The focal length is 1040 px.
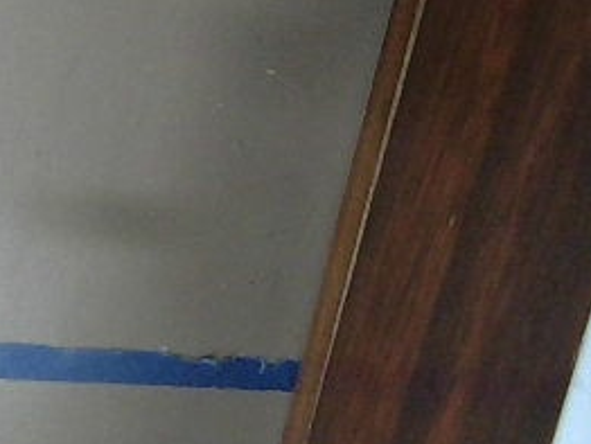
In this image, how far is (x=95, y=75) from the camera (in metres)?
0.25

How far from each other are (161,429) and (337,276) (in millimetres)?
64

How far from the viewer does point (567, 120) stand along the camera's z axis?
0.725 feet

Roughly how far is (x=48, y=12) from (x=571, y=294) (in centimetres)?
12.9

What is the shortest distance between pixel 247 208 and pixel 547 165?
84mm

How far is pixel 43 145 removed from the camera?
24.7 cm

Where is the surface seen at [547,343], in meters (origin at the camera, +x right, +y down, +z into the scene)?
(0.050, 0.024, 0.223)

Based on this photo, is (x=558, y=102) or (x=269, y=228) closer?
(x=558, y=102)

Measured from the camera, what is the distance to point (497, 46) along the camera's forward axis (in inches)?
9.52

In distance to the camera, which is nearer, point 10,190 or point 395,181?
point 10,190

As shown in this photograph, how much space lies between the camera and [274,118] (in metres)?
0.27

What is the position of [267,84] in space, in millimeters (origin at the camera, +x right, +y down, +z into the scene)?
(-7, -35, 269)

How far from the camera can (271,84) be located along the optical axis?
269mm

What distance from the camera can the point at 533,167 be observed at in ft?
0.75

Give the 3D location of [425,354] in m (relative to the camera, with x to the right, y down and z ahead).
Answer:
(0.030, 0.031, 0.257)

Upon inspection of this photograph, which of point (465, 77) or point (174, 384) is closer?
point (465, 77)

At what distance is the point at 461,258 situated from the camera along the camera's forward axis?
24.7 centimetres

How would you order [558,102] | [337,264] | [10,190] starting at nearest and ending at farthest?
1. [558,102]
2. [10,190]
3. [337,264]

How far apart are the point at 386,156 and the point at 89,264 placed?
0.08 m

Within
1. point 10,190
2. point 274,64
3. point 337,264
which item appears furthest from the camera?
point 337,264

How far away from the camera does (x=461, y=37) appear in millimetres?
254

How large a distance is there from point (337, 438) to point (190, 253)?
62mm
